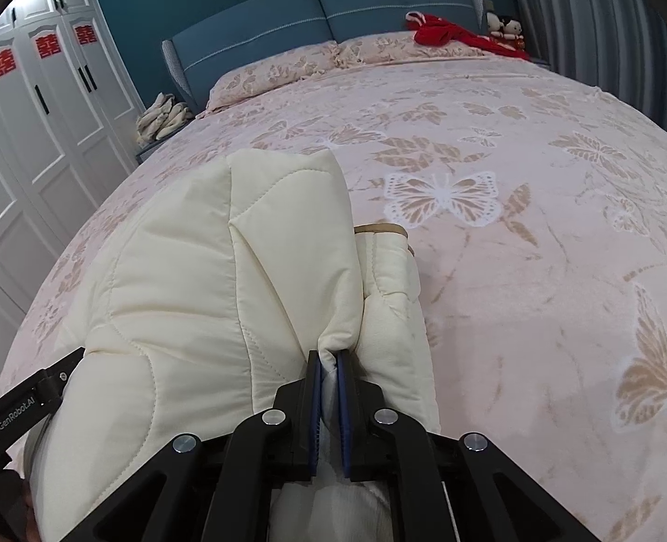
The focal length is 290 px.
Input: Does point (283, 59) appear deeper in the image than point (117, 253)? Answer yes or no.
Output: yes
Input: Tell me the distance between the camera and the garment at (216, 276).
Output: From the look of it, the garment at (216, 276) is 12.2 centimetres from the camera.
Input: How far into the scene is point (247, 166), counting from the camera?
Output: Point (247, 166) has a depth from the camera of 13.5 centimetres.
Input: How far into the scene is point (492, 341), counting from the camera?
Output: The camera is separated from point (492, 341) by 13.3 centimetres.
